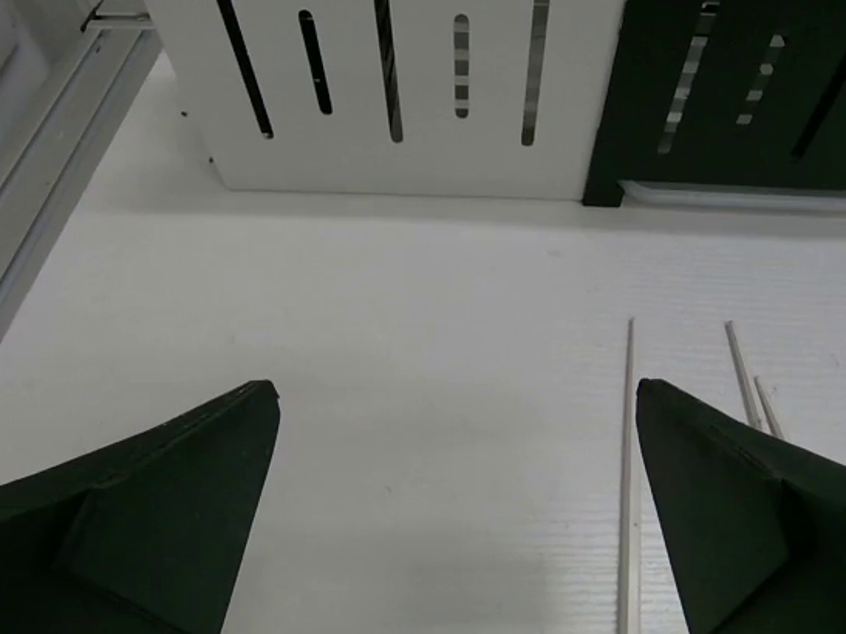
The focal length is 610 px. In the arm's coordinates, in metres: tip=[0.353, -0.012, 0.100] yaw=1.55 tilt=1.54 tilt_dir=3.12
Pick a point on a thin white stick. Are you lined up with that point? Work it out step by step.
Thin white stick: at (628, 611)
Where the gripper would land if lowered vertically: (458, 517)
Offset right in the image ≈ 0.058 m
Offset up in the image ≈ -0.032 m
Image right, in the arm's axes = (cos(yaw), sin(yaw)) = (cos(1.55), sin(1.55)) = (0.021, 1.000)
Image up, in the arm's axes = (-sin(yaw), cos(yaw)) = (-1.000, 0.021)
Move = offset right × image right + offset up × image up = 0.058 × (0.021, 1.000) + (-0.032) × (-1.000, 0.021) = (0.033, 0.057) m
Target = tip + move = (0.353, -0.012) + (0.033, 0.057) = (0.386, 0.045) m
Length of the move = √(0.033² + 0.057²) = 0.066 m
Lined up (within 0.02 m)? 0.066 ≥ 0.02, so no
